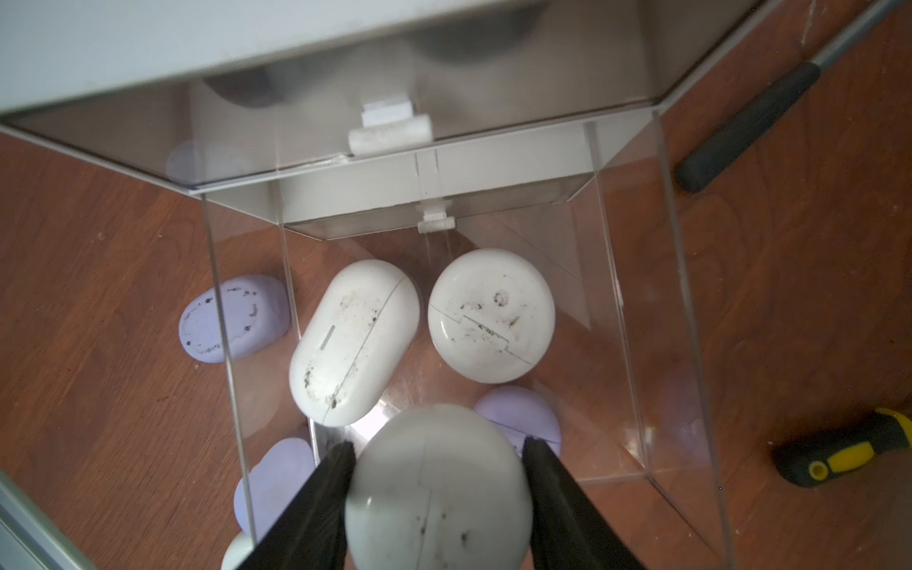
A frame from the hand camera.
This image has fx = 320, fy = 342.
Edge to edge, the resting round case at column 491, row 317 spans 1.9 in.
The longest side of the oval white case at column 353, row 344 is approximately 2.5 in.
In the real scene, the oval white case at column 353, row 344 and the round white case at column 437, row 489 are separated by 2.4 in, point to point.
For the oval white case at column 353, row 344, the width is 1.5 in.
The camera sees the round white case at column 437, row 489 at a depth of 2.9 in.
